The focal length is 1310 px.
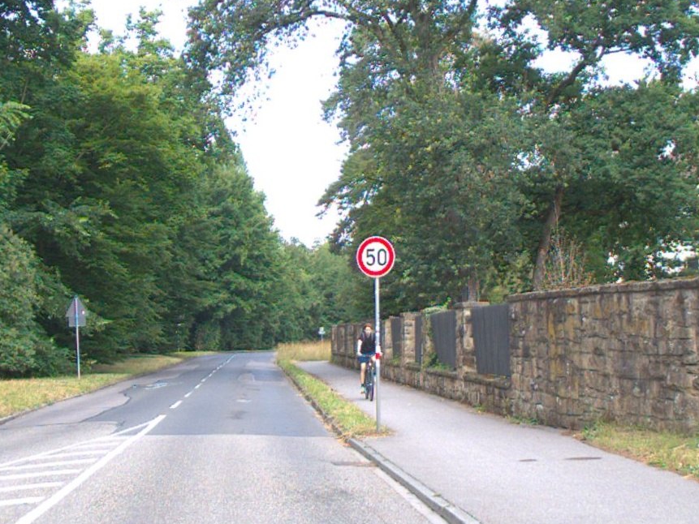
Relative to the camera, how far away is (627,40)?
54.4 meters

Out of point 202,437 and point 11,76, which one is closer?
point 202,437

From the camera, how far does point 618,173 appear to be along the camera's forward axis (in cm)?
5030

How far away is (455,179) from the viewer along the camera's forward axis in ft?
158

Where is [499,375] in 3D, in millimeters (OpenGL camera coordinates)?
(2694, -1952, -23746)

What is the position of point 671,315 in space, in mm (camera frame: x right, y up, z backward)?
(4052, -657, -16843)

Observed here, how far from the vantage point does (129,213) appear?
54.0 metres

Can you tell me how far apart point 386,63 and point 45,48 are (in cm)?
1320

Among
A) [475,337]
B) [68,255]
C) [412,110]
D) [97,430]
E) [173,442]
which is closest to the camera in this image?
[173,442]

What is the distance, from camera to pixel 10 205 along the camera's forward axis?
50.7 metres

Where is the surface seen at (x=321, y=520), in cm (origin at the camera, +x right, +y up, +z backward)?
(-23, -194, -1029)

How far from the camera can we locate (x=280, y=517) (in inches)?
408

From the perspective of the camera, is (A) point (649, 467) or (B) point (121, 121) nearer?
(A) point (649, 467)

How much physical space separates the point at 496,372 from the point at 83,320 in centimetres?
2409

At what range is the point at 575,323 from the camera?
63.8ft

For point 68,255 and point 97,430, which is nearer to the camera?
point 97,430

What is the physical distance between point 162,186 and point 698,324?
4239 centimetres

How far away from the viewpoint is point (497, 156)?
148ft

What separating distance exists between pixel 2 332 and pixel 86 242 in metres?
9.00

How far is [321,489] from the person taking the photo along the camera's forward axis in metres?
12.6

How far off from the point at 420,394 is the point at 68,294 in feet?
71.7

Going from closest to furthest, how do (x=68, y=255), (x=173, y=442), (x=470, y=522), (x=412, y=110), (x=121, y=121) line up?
(x=470, y=522), (x=173, y=442), (x=412, y=110), (x=68, y=255), (x=121, y=121)

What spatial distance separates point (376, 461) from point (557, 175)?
39389 millimetres
